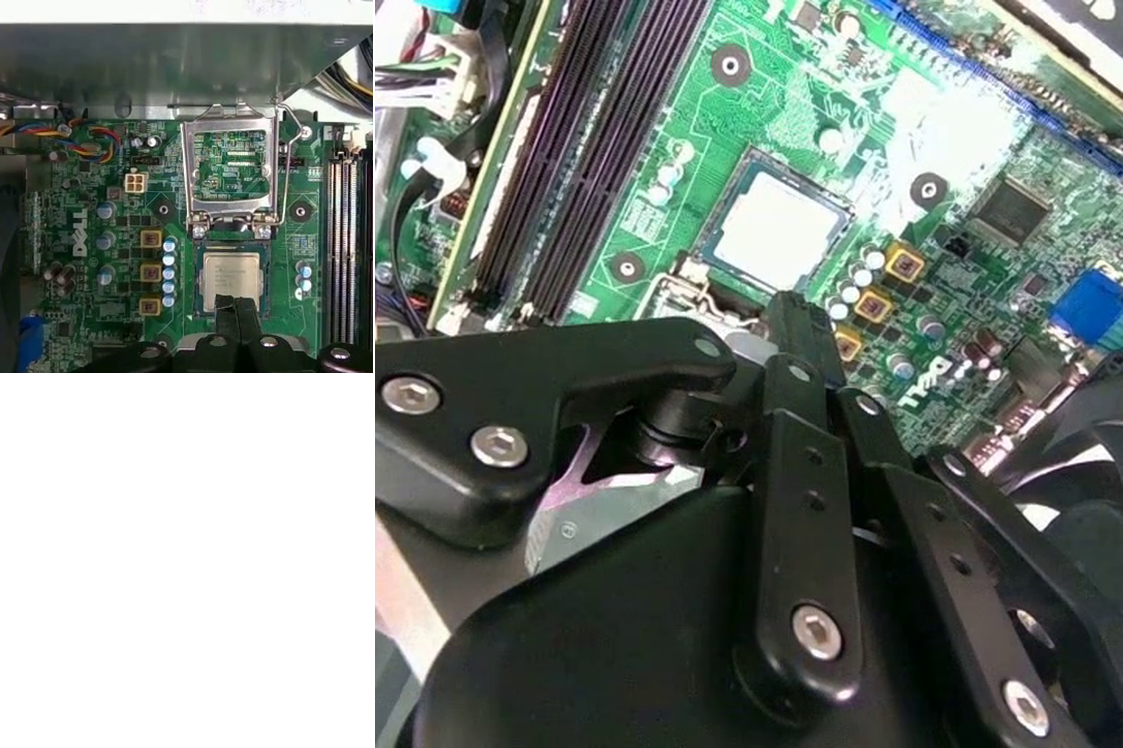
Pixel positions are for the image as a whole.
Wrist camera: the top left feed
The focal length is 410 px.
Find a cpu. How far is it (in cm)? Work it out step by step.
Position in the image: (231, 281)
Edge pixels: (200, 281), (261, 281)
Apparent span = 261 - 200 = 61 px
Physical span: about 3.4 cm
Distance from the camera = focal length * physical span / apparent span = 410 * 3.4 / 61 = 22.9 cm
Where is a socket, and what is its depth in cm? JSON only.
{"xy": [231, 244], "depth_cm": 22.3}
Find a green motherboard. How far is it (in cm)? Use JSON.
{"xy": [79, 211], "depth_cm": 22.7}
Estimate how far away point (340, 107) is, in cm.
23.5
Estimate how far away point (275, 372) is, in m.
0.09
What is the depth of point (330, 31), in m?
0.09
